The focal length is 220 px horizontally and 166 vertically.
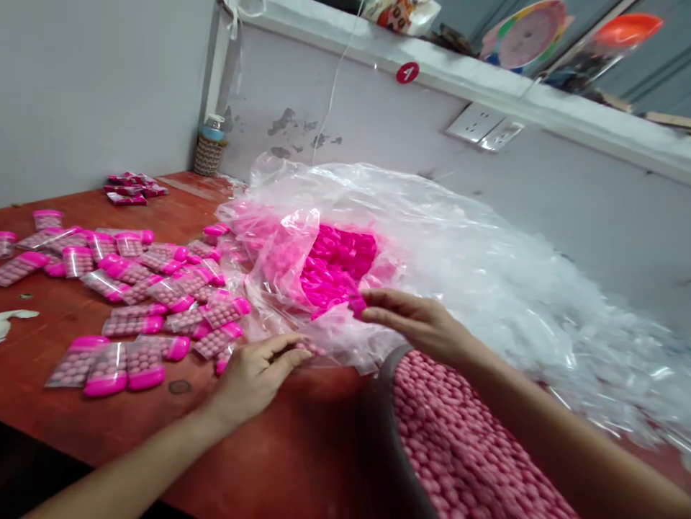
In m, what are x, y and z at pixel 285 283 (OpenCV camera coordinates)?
(-0.110, 0.060, 0.408)

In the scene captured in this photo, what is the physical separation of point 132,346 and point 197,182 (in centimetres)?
70.8

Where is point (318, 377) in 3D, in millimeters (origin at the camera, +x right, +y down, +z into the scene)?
(-42, 246, 357)

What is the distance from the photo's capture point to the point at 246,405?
0.176 meters

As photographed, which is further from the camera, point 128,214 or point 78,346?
point 128,214

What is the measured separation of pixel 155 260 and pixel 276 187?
373 millimetres

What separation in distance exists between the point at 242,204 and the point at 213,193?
10.76 inches

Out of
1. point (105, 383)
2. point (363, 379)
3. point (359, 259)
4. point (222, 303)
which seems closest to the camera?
point (105, 383)

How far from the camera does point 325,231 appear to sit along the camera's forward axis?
579 millimetres

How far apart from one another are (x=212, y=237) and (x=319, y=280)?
0.270m

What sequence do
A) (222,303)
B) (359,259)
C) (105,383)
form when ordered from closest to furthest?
1. (105,383)
2. (222,303)
3. (359,259)

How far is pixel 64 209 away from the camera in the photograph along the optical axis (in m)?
0.327

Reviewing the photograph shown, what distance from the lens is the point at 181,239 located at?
1.402ft

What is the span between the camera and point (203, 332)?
0.292 m

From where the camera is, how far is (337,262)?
1.952 ft

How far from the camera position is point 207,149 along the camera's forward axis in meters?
0.636

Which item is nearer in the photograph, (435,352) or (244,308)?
(435,352)

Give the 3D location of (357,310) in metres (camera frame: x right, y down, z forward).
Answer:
(0.012, 0.076, 0.271)

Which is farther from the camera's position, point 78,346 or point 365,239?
point 365,239

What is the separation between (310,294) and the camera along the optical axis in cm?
42.5

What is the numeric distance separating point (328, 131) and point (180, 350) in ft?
2.751

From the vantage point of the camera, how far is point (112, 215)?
38.1 cm

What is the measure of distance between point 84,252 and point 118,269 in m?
0.084
